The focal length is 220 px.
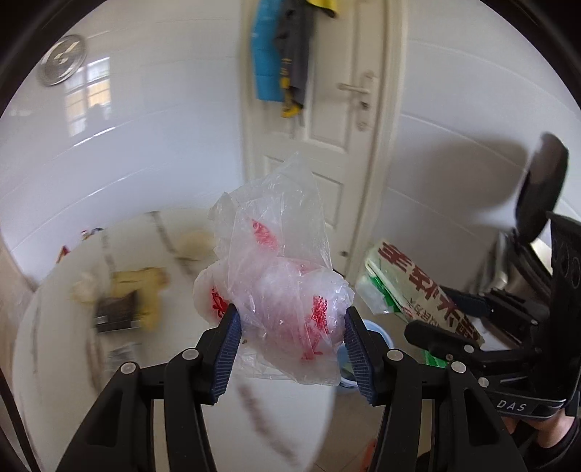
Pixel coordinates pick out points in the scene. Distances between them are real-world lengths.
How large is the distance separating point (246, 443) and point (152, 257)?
0.357 metres

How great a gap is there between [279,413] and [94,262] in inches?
18.57

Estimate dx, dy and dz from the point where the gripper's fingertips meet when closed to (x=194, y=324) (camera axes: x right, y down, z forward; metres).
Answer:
(-0.136, 0.059, 0.163)

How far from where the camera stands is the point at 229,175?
1519mm

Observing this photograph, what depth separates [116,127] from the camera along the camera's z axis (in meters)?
0.806

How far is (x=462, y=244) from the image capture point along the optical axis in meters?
0.708

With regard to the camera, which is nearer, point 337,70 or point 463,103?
point 463,103

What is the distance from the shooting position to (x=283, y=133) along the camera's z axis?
113.2 centimetres

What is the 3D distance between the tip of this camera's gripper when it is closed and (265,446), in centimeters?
17.4

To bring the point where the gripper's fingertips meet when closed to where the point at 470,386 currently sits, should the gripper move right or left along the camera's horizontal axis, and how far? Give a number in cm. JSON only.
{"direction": "right", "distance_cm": 6.0}

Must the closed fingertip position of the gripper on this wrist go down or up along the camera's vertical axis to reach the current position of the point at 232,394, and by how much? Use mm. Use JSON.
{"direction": "down", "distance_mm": 122}

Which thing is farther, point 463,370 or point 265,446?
point 265,446

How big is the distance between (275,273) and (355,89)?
0.911 meters

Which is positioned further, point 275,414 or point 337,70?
point 337,70

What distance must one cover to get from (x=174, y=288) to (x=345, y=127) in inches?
34.57

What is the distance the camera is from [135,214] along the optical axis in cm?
115.0

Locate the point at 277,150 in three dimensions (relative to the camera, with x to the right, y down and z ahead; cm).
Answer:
(-9.4, -59.5, 123.5)

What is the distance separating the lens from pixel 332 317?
11.4 centimetres

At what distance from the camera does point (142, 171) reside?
106.0cm

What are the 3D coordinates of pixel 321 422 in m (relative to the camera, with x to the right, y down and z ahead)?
(0.029, 0.178, 0.205)

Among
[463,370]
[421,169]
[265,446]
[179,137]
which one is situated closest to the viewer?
[463,370]

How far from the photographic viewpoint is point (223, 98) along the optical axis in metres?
1.155

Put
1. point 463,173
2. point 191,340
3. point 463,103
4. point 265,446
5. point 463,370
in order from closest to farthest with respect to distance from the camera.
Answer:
point 463,370, point 265,446, point 191,340, point 463,103, point 463,173

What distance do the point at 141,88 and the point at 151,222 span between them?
3.126 ft

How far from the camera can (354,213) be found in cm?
105.8

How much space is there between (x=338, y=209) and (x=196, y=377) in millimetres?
1118

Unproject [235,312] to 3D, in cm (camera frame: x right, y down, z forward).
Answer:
(-2.9, 2.8, 11.2)
